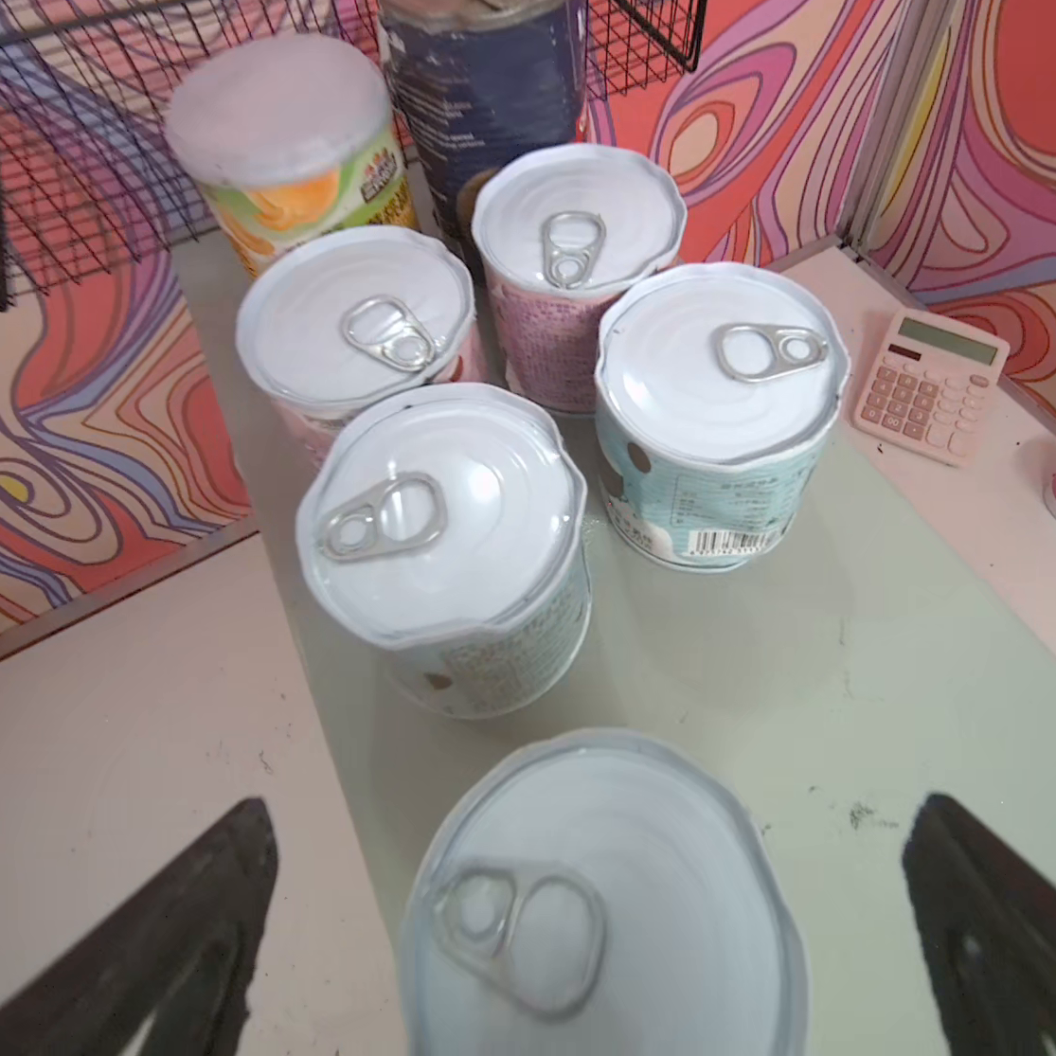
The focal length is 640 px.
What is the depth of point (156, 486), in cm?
59.5
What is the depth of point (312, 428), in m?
0.199
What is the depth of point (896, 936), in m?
0.168
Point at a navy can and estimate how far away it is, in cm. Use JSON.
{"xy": [479, 68], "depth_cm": 21.4}
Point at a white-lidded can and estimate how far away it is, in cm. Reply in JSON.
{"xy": [280, 116], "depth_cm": 21.6}
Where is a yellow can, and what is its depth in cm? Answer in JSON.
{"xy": [325, 205], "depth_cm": 22.3}
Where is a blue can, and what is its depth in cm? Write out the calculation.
Location: (451, 551)
Edge pixels: (300, 562), (582, 543)
Apparent span = sqrt((582 - 300)**2 + (562 - 543)**2) = 283 px
Actual span ~ 7.2 cm
Depth = focal length * actual span / apparent span = 640 * 7.2 / 283 = 16.3 cm
